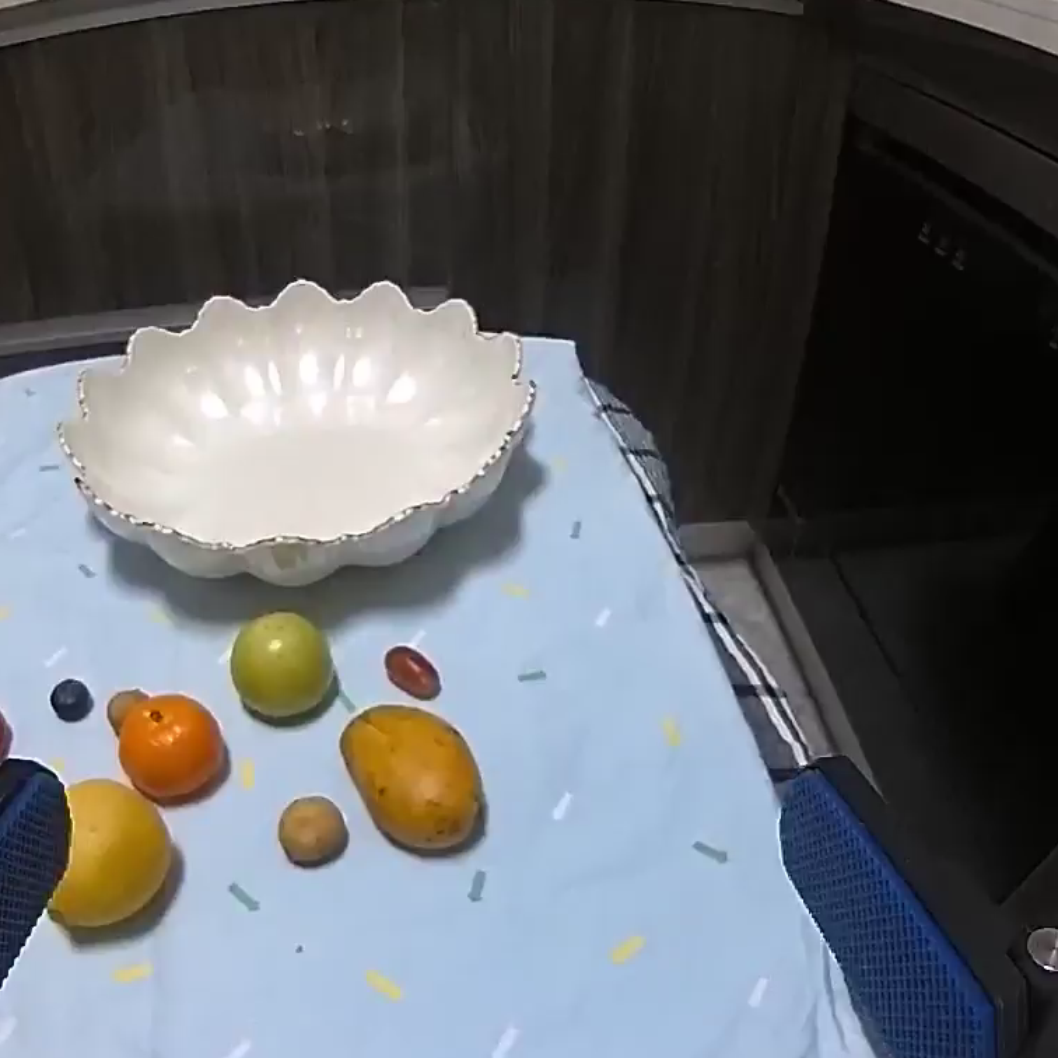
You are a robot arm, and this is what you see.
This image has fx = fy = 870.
Who is nearer to the camera, the mandarin or the white scalloped bowl?
Answer:
mandarin
Who is nearer to the camera, the red grape or the large yellow citrus?
Answer:
large yellow citrus
Who is nearer to the camera, the green apple or the small brown round fruit?
Answer:
small brown round fruit
From this photo, how wide is the mango (mm)? Number only.
Answer:
49
How wide is the green apple, for grasping purposes (mm)? Number only.
Answer:
48
